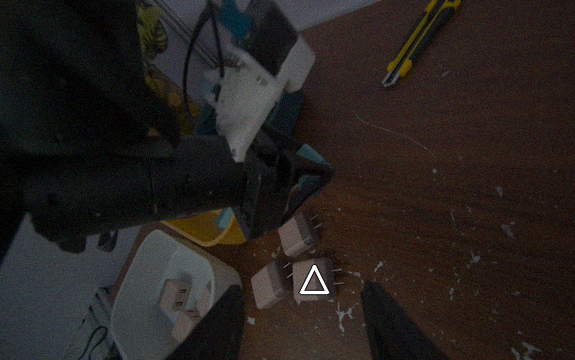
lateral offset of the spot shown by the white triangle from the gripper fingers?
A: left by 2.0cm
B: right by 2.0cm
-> B
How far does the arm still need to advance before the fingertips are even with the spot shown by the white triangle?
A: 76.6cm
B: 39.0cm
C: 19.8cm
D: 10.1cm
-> D
